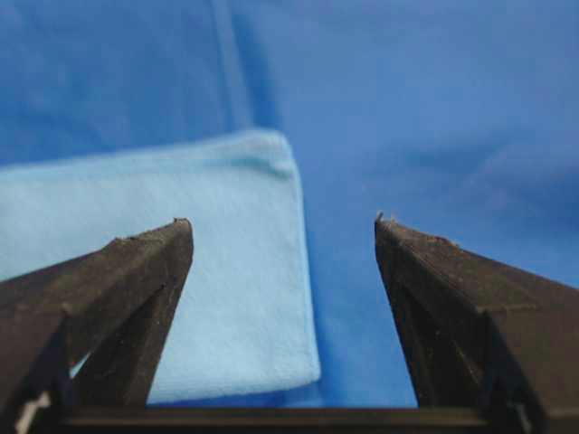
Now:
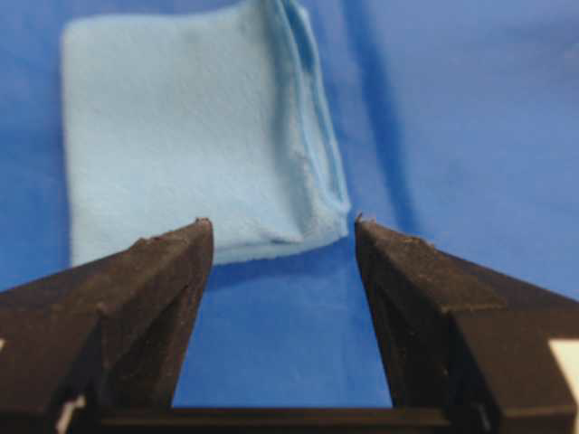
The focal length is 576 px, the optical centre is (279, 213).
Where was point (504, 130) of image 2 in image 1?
hidden
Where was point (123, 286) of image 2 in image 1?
on the gripper
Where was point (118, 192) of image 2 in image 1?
hidden
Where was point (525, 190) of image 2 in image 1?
hidden
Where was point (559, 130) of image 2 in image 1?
hidden
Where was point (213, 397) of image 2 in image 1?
out of view
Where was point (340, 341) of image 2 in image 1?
out of view
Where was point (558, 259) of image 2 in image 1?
hidden
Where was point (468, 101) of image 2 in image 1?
hidden
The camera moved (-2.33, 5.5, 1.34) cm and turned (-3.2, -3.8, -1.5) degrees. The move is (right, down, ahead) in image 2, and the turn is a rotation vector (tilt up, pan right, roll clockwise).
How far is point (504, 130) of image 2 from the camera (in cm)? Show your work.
In image 1: hidden, so can't triangulate
Depth by eye ≈ 30.0 cm
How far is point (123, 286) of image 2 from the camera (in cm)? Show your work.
In image 1: it moves with the camera, so can't triangulate
Depth by eye ≈ 10.5 cm
